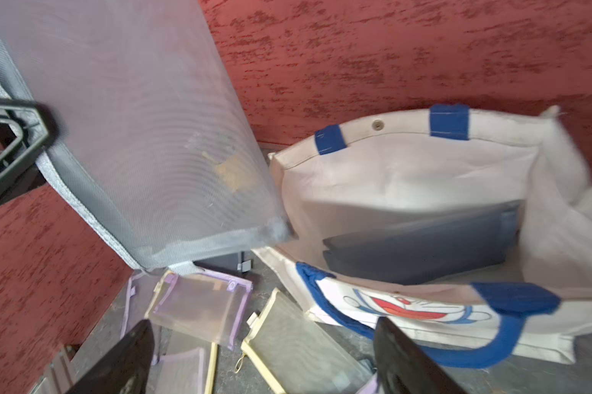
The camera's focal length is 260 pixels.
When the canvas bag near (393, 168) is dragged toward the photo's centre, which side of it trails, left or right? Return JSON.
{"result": "right"}
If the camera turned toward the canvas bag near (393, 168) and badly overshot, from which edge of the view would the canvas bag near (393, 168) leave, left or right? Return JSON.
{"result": "left"}
